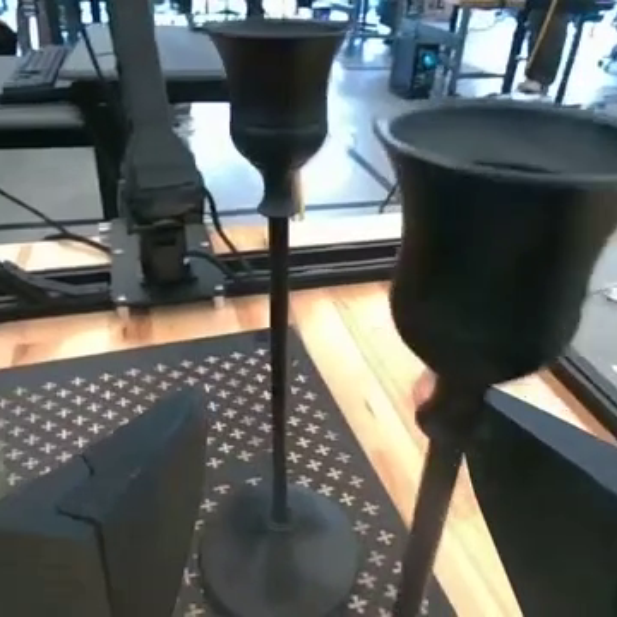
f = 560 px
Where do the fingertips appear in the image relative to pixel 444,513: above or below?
above
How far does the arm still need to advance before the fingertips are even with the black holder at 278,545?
87mm
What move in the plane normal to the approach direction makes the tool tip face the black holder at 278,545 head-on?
14mm left / 117mm down
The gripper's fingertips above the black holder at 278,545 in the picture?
yes
